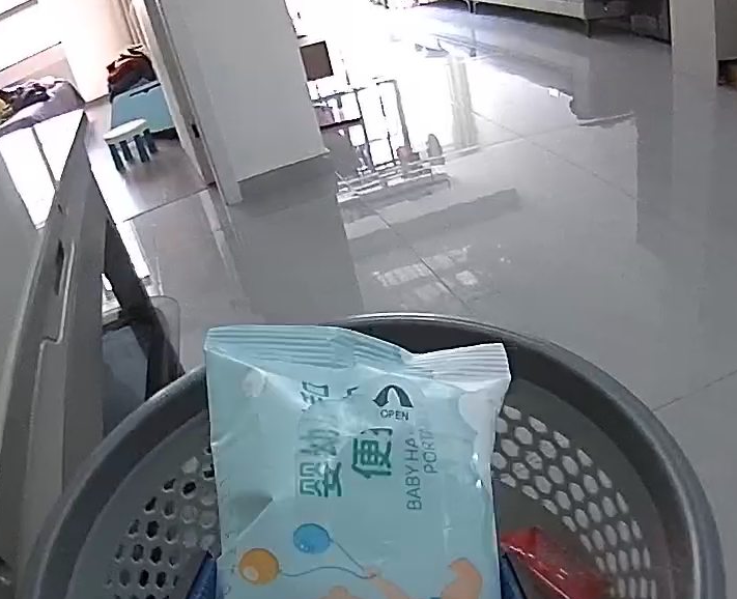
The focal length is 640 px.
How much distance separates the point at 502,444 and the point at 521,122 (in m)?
2.609

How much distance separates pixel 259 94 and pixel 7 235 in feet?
6.374

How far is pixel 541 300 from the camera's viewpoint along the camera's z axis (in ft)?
5.151

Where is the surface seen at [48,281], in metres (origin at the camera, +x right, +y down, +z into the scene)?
(-0.248, -0.023, 0.455)

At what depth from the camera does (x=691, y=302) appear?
1453 millimetres

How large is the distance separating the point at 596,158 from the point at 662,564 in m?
2.277

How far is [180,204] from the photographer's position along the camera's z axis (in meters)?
2.611

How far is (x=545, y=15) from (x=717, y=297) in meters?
4.084

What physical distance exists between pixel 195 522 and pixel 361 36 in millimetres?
5346

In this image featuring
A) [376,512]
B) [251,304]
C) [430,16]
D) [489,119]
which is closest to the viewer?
[376,512]

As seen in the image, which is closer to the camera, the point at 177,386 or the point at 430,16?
the point at 177,386

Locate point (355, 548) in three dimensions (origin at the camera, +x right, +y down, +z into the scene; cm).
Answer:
(-0.2, 4.2, 10.3)

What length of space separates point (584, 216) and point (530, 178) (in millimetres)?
346

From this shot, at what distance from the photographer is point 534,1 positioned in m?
4.340

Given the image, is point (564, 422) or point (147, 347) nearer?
point (564, 422)

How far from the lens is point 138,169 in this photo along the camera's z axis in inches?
128.13

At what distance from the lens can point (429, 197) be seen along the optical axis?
7.107 feet

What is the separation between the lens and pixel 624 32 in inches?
158.43

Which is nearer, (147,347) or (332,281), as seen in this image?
(147,347)

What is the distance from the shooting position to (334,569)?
0.100 m

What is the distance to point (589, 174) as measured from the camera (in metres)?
2.139

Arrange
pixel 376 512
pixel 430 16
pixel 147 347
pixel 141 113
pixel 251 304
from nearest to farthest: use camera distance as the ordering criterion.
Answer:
1. pixel 376 512
2. pixel 147 347
3. pixel 251 304
4. pixel 141 113
5. pixel 430 16

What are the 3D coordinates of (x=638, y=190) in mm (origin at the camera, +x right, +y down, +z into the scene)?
(895, -397, 2000)
